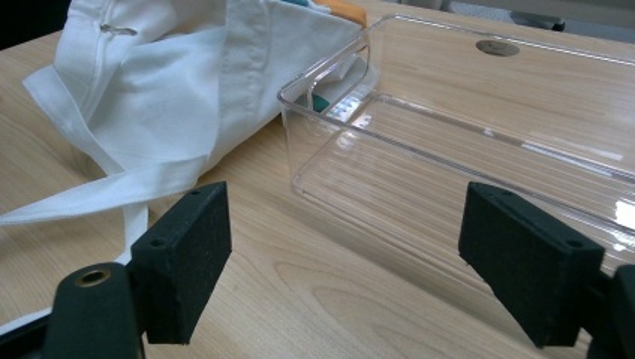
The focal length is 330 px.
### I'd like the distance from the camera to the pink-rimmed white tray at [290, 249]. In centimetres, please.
Not in the image.

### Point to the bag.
[187, 83]

